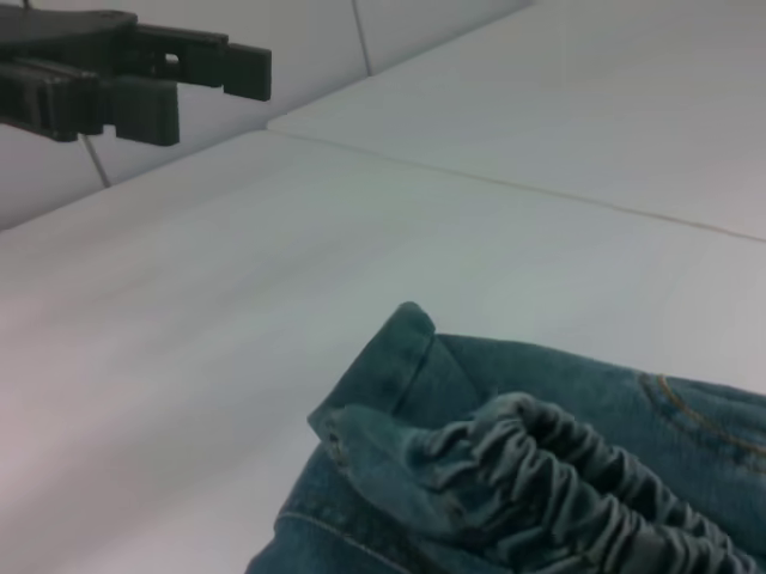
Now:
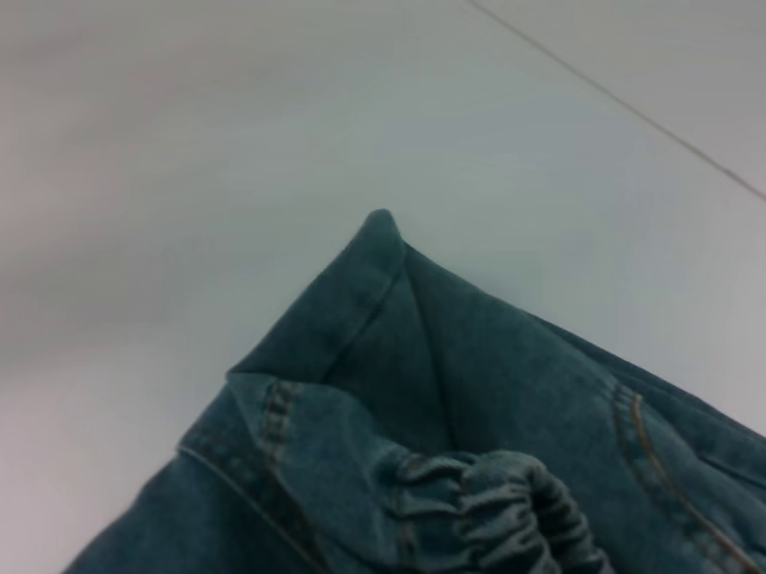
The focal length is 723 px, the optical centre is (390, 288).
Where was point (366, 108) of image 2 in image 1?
[379, 261]
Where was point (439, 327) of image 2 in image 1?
[480, 377]
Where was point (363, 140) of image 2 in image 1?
[381, 283]
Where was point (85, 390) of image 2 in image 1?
[184, 520]
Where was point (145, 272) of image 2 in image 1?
[218, 420]
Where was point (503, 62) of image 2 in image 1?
[484, 203]
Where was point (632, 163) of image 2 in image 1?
[614, 241]
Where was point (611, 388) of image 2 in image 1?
[637, 374]
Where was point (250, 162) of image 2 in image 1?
[291, 321]
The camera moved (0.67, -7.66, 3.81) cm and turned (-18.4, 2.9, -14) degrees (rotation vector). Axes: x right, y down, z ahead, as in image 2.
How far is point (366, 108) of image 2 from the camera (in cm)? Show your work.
In image 1: (379, 261)
Lens distortion: small
With the camera's turn undone = (379, 261) rotated by (18.4, -2.9, 14) degrees = (378, 13)
Shift in y = 13 - 108 = -95 px
Pixels from centre = 13 - 288 = -275 px
Depth = (focal length · move down - pixels from centre · move ahead) / shift = (723 · (-7.66) - (-275) · 3.81) / (-95) = (-5538.18 - (-1047.75)) / (-95) = -4490.43 / (-95) = 47.3 cm
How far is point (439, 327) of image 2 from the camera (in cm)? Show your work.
In image 1: (480, 377)
Lens distortion: small
With the camera's turn undone = (480, 377) rotated by (18.4, -2.9, 14) degrees = (448, 160)
Shift in y = 160 - 327 = -167 px
Pixels from centre = 160 - 288 = -128 px
Depth = (focal length · move down - pixels from centre · move ahead) / shift = (723 · (-7.66) - (-128) · 3.81) / (-167) = (-5538.18 - (-487.68)) / (-167) = -5050.5 / (-167) = 30.2 cm
